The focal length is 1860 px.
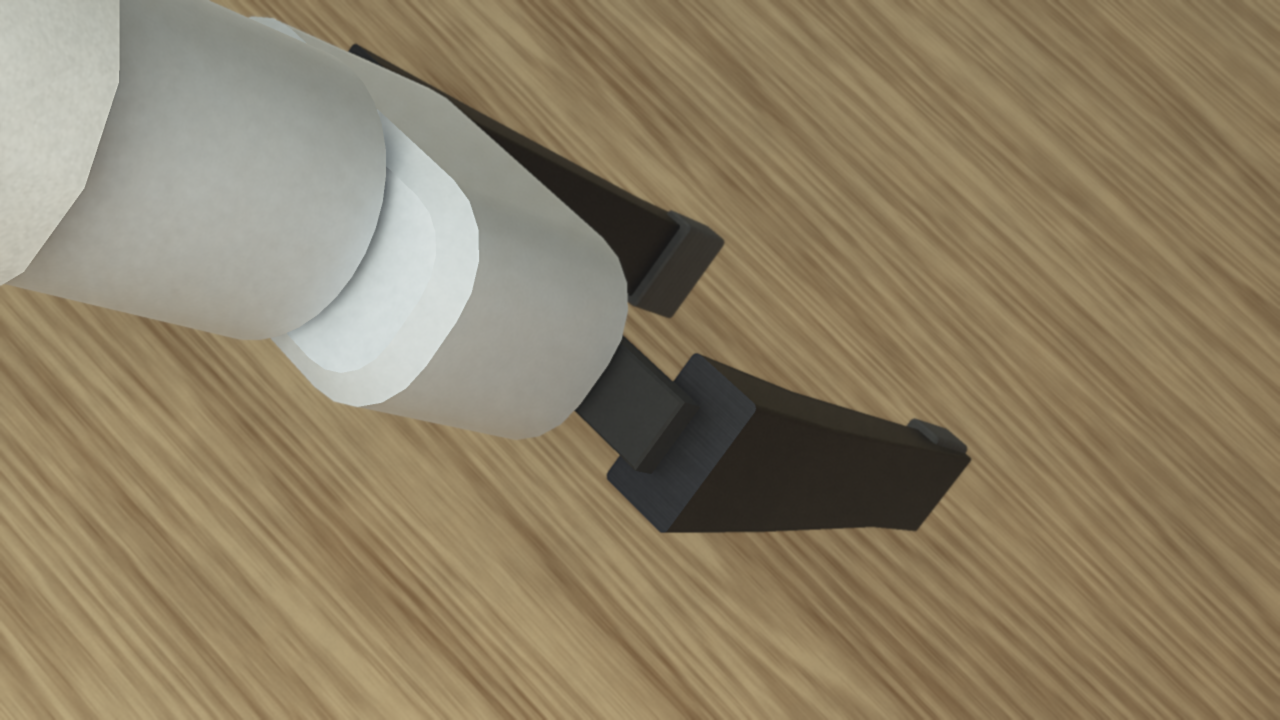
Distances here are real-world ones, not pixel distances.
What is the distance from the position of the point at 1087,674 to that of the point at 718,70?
230 mm

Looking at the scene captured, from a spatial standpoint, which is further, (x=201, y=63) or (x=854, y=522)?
(x=854, y=522)

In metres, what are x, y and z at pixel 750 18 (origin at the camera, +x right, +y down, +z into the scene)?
(0.038, -0.117, 0.636)

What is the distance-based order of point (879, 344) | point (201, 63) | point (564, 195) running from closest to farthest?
point (201, 63) < point (564, 195) < point (879, 344)

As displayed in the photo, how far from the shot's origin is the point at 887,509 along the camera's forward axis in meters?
0.38

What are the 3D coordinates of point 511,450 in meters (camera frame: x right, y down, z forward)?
(-0.036, 0.025, 0.517)

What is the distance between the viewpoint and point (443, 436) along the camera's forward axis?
1.684 feet

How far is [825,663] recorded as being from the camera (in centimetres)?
50.8

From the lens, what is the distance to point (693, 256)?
436 millimetres

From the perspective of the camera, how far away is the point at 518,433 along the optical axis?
30.0 cm

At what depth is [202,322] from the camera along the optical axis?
0.865 feet

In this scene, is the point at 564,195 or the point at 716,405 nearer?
the point at 716,405

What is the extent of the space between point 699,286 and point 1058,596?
14.1 centimetres

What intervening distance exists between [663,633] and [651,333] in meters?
0.10

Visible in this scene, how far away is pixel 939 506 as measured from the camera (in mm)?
547

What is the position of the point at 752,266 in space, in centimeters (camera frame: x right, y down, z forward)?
(3.5, -2.9, 57.7)

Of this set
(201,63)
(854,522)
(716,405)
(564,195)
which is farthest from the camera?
(564,195)

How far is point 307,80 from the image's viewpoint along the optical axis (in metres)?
0.26

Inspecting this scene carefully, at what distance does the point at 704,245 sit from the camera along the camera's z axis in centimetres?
43.6

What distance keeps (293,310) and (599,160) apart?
0.32 meters

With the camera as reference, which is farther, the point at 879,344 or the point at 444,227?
the point at 879,344

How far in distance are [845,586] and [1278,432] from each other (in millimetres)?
172

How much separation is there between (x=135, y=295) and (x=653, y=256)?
0.20 m
